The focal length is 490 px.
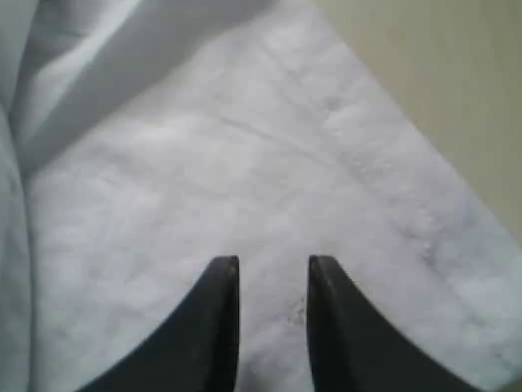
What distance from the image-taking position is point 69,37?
0.166 meters

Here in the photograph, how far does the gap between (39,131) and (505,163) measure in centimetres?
14.2

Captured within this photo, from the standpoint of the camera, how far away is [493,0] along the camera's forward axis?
150 mm

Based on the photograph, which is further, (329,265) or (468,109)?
(468,109)

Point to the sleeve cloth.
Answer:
(253, 144)

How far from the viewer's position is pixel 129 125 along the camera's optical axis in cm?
16.1

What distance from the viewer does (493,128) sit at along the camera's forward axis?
5.55 inches

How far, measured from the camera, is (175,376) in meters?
0.071

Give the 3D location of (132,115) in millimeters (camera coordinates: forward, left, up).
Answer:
(162, 43, 27)

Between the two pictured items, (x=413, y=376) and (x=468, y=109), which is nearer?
(x=413, y=376)

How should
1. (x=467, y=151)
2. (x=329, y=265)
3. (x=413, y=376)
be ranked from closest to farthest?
(x=413, y=376), (x=329, y=265), (x=467, y=151)

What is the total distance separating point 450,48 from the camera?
0.488ft

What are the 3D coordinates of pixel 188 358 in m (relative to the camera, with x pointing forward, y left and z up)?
(0.076, 0.011, -0.024)

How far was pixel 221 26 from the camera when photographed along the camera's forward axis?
16.5 cm

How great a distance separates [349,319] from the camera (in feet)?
0.287

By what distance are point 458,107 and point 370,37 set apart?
3.6 cm

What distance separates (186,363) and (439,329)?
0.081m
